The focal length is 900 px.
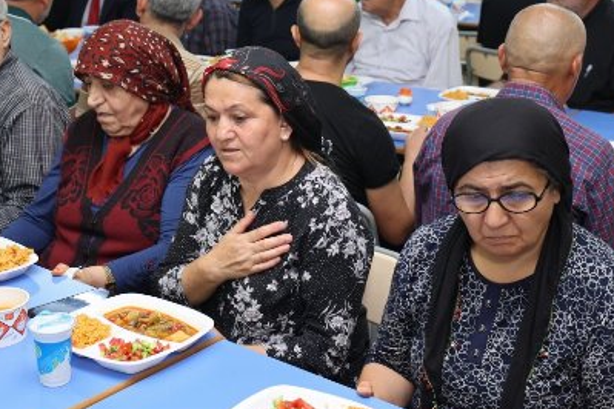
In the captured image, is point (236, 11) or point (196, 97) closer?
point (196, 97)

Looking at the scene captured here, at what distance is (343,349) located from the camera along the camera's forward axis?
214 centimetres

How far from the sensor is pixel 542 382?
5.93 ft

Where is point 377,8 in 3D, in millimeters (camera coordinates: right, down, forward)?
(376, -1049, 4823)

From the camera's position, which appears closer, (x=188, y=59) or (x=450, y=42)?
(x=188, y=59)

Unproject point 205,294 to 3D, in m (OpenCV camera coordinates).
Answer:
(-0.26, 0.23, 2.27)

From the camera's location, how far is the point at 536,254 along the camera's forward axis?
5.97ft

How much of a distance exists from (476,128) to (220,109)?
2.25 feet

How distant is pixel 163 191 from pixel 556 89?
1.27 metres

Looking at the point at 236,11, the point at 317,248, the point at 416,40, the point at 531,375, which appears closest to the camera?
the point at 531,375

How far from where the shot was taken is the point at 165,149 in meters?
2.71

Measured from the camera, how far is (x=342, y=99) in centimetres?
305

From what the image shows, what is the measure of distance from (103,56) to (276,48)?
286cm

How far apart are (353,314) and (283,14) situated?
11.9ft

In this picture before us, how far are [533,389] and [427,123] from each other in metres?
2.13

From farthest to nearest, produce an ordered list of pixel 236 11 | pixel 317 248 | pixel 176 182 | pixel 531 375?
pixel 236 11 → pixel 176 182 → pixel 317 248 → pixel 531 375

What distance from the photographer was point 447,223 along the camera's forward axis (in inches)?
77.4

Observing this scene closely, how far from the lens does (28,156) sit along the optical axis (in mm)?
3039

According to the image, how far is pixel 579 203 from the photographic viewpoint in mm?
2447

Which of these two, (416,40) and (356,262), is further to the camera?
(416,40)

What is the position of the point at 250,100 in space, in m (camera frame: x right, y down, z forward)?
(-0.14, -0.25, 2.16)

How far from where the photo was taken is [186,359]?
192cm

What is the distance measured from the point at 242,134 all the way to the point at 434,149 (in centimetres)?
79
